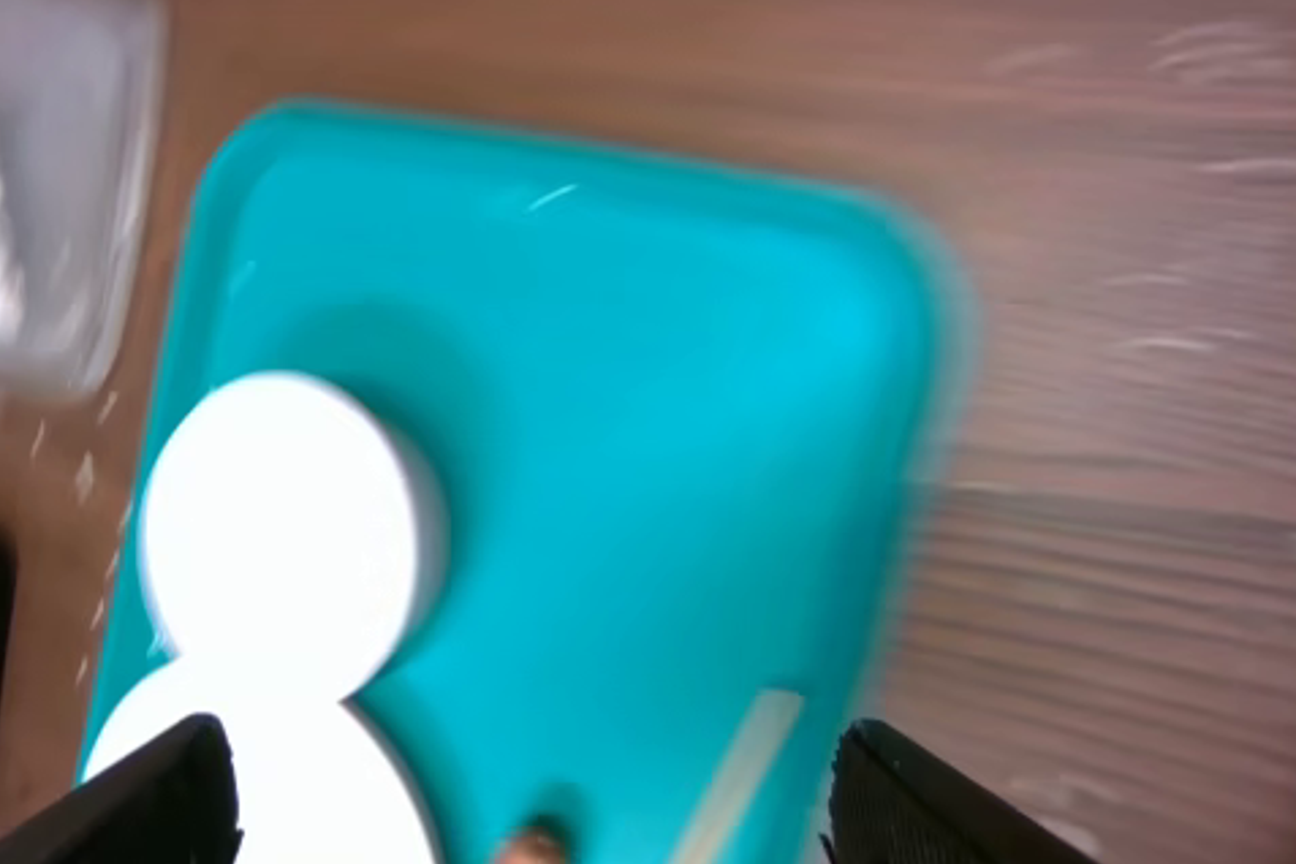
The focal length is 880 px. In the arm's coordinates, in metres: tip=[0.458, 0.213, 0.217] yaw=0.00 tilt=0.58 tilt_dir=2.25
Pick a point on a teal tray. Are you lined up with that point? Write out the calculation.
Teal tray: at (637, 327)
Where the gripper would land: (779, 559)
Offset right in the image ≈ -0.049 m
Offset up in the image ≈ 0.079 m
Image right, in the arm's axes = (cos(yaw), sin(yaw)) = (cos(0.00), sin(0.00)) = (1.000, 0.000)
Image up, in the arm's axes = (-sin(yaw), cos(yaw)) = (0.000, 1.000)
Move = offset right × image right + offset up × image up = -0.049 × (1.000, 0.000) + 0.079 × (0.000, 1.000) = (-0.049, 0.079) m
Target = tip + move = (0.458, 0.213) + (-0.049, 0.079) = (0.409, 0.292) m
Length of the move = √((-0.049)² + 0.079²) = 0.093 m
Lined up (within 0.02 m)? 0.093 ≥ 0.02, so no
